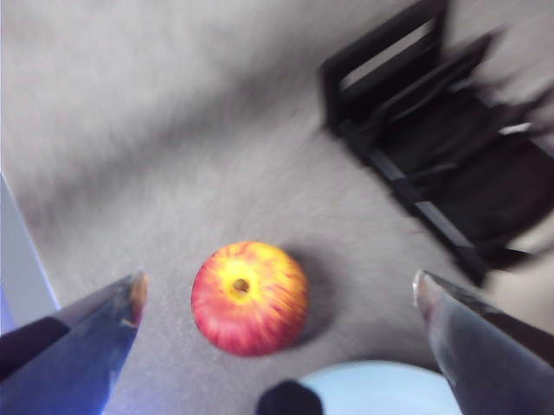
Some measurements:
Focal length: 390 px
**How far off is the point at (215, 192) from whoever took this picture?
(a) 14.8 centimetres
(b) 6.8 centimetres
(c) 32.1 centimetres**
(c) 32.1 centimetres

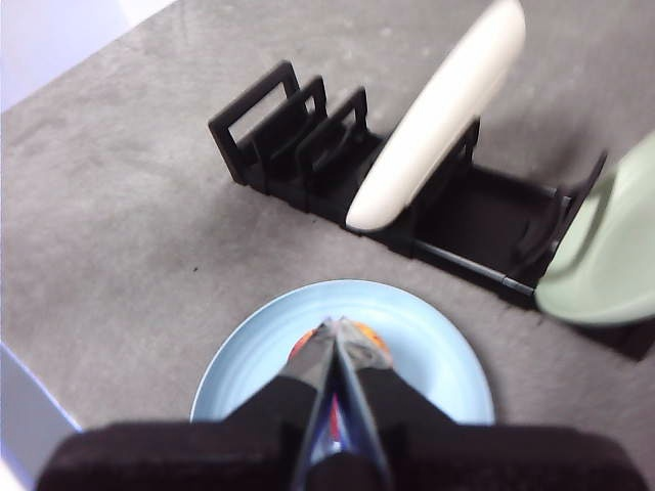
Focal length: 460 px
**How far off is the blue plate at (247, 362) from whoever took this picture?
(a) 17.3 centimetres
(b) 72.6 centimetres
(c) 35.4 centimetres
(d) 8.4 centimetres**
(c) 35.4 centimetres

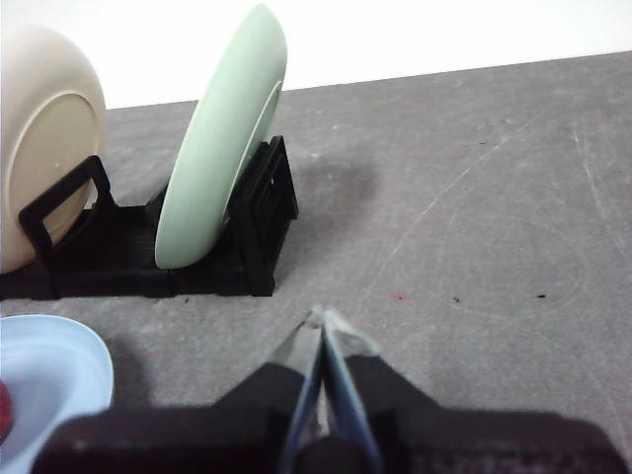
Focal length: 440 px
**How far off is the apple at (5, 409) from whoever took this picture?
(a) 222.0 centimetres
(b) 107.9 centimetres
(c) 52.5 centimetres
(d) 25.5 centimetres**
(d) 25.5 centimetres

